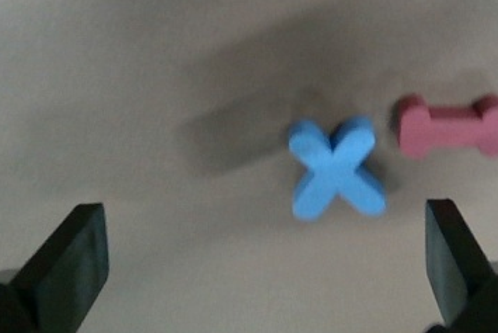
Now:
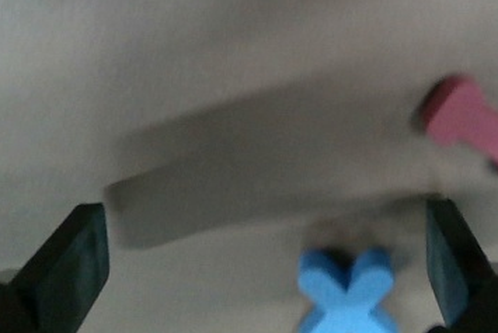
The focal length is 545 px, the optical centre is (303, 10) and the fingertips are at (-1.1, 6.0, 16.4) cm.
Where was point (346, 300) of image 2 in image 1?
[333, 160]
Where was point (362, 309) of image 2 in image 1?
[348, 168]
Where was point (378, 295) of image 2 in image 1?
[361, 154]
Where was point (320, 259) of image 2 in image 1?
[307, 126]
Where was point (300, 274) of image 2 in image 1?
[291, 140]
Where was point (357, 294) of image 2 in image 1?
[342, 154]
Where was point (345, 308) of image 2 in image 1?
[333, 167]
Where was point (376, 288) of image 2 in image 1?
[360, 147]
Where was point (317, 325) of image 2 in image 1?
[309, 183]
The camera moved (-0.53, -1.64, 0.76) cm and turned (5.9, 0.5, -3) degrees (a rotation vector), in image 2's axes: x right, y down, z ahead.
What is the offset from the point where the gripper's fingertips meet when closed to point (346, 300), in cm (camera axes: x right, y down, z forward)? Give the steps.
In image 1: (333, 160)
Lens distortion: small
With the camera's turn undone = (333, 160) rotated by (-5.9, -0.5, 3) degrees = (320, 224)
Parallax in y = 224 - 300 = -76 px
Pixels from centre = 224 - 10 = 214 px
Depth = (focal length * move down - pixels from centre * move ahead) / parallax = (545 * (-1.64) - 214 * 0.76) / (-76) = (-893.8 - 162.64) / (-76) = -1056.44 / (-76) = 13.9 cm
Right of the camera = (x - centre x) * depth / focal length = (346 - 303) * 13.9 / 545 = 1.1 cm
Down from the camera = (y - centre y) * depth / focal length = (300 - 10) * 13.9 / 545 = 7.4 cm
Offset = (right, down, depth) - fingertips = (1.1, 7.4, 13.9) - (-1.1, 6.0, 16.4) = (2.2, 1.4, -2.5) cm
Is that point where the fingertips would close? maybe
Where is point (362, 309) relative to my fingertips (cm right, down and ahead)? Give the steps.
In image 1: (348, 168)
Lens distortion: small
With the camera's turn undone = (348, 168) rotated by (-5.9, -0.5, 3) degrees = (335, 233)
Parallax in y = 233 - 309 = -76 px
Pixels from centre = 233 - 10 = 223 px
Depth = (focal length * move down - pixels from centre * move ahead) / parallax = (545 * (-1.64) - 223 * 0.76) / (-76) = (-893.8 - 169.48) / (-76) = -1063.28 / (-76) = 14.0 cm
Right of the camera = (x - centre x) * depth / focal length = (362 - 303) * 14.0 / 545 = 1.5 cm
Down from the camera = (y - centre y) * depth / focal length = (309 - 10) * 14.0 / 545 = 7.7 cm
Offset = (right, down, depth) - fingertips = (1.5, 7.7, 14.0) - (-1.1, 6.0, 16.4) = (2.6, 1.7, -2.4) cm
Is that point where the fingertips would close? maybe
